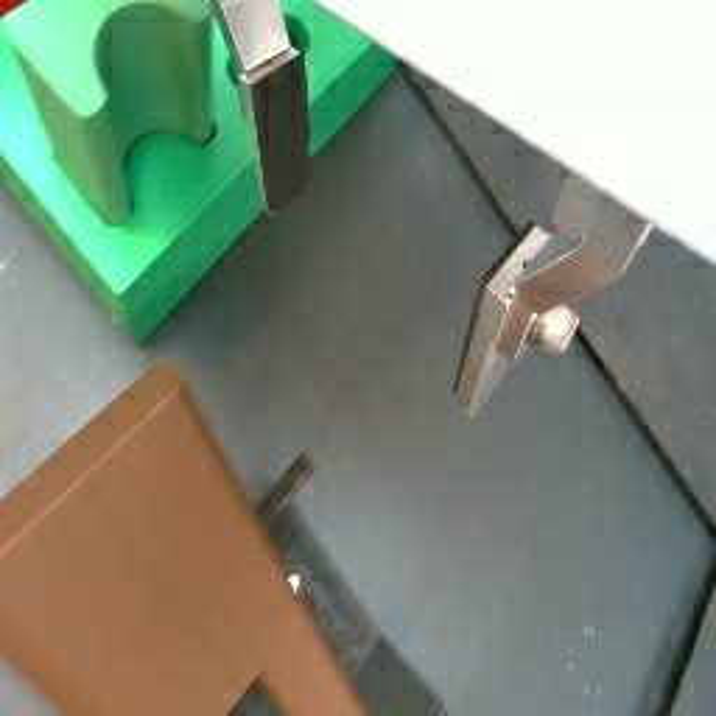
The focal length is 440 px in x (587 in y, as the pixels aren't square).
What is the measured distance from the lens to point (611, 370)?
298 mm

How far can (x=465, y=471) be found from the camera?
0.846 feet

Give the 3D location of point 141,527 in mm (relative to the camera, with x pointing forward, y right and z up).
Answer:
(110, -53, -32)

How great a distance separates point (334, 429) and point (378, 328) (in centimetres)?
5.5

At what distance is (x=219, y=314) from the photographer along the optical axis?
236mm

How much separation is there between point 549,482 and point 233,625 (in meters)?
0.21

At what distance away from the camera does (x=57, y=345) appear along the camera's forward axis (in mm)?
210

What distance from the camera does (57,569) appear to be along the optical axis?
0.10 metres

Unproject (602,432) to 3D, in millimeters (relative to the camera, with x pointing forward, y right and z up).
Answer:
(294, 172, -38)

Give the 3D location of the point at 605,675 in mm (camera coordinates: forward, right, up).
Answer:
(253, 150, -140)

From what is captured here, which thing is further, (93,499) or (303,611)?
(303,611)

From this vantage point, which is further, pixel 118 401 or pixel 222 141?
pixel 222 141

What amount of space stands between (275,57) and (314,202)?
0.13 metres

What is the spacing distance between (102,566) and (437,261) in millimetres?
233

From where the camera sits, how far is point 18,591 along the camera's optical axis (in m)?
0.10

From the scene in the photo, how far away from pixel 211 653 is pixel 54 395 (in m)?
0.14

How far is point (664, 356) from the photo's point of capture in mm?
286

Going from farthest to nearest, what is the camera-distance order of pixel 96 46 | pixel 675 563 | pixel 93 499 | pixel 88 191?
pixel 675 563 > pixel 88 191 > pixel 96 46 > pixel 93 499

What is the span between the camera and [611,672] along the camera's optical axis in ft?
0.83

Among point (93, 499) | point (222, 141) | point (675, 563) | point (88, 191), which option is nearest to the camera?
point (93, 499)

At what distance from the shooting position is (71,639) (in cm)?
10.5

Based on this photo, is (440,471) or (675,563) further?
(675,563)

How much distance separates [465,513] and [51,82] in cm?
23.8
